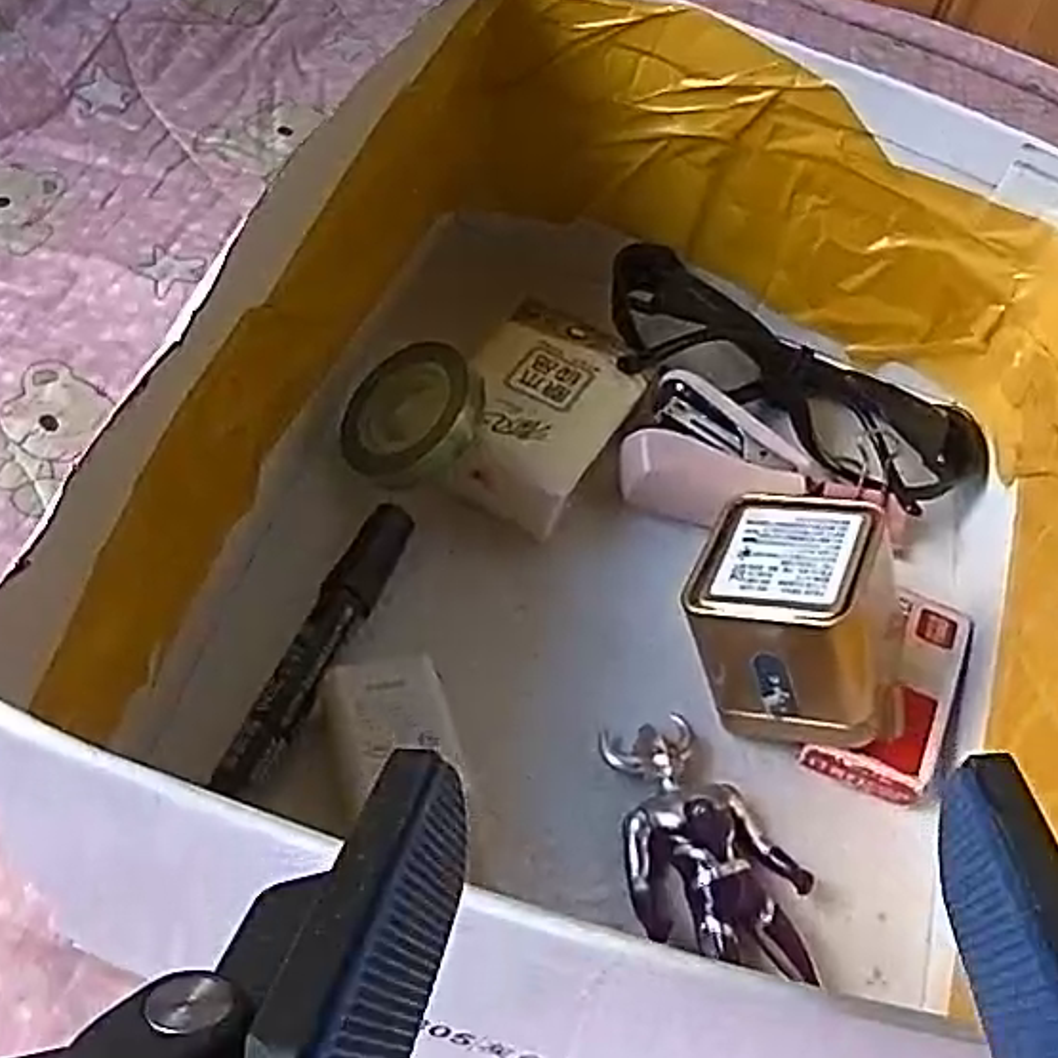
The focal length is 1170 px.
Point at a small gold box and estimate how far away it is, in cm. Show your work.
Position in the image: (790, 607)
Opposite edges: (789, 498), (789, 742)
Size in pixels = 742 − 498 = 244 px
Real size ≈ 6.8 cm
Depth = focal length × real size / size in pixels = 1170 × 6.8 / 244 = 32.6 cm
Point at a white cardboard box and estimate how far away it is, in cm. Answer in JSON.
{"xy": [567, 1018], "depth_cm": 18.6}
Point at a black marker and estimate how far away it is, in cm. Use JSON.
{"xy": [344, 597], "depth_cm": 31.3}
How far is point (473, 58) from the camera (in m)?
0.376
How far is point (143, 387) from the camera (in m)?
0.210
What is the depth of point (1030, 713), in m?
0.308
